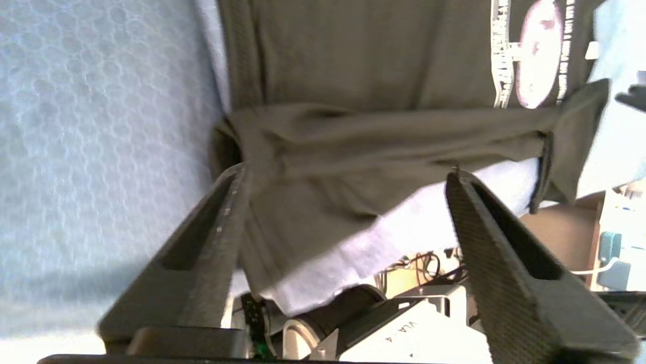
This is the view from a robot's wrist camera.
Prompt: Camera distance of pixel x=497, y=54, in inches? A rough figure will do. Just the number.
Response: 14

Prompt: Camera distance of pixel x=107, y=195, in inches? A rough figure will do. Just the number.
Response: 6

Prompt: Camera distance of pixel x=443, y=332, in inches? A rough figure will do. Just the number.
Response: 18

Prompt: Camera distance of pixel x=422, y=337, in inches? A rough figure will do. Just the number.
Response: 18

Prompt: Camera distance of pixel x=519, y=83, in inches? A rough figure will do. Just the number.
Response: 15

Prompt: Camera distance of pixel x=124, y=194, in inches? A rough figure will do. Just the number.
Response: 6

